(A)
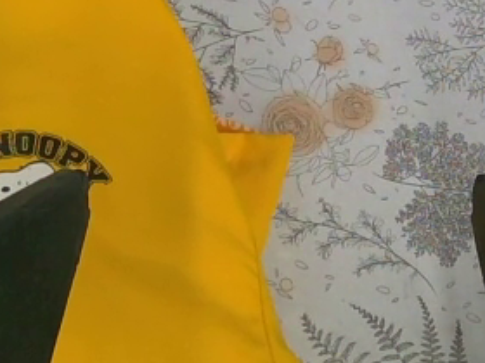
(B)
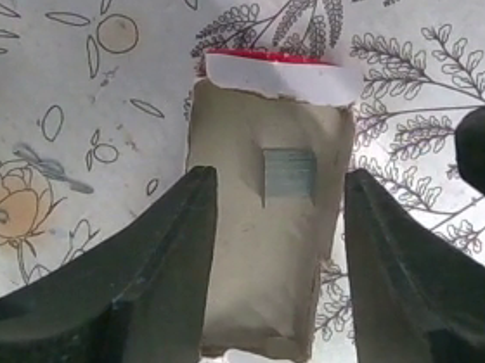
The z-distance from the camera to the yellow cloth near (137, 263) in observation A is 29.9 cm.
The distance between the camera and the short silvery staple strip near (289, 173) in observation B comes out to 16.4 cm.
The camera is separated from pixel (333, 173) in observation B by 16.5 cm.
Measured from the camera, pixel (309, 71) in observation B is 15.0 cm away.
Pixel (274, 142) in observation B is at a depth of 16.2 cm.
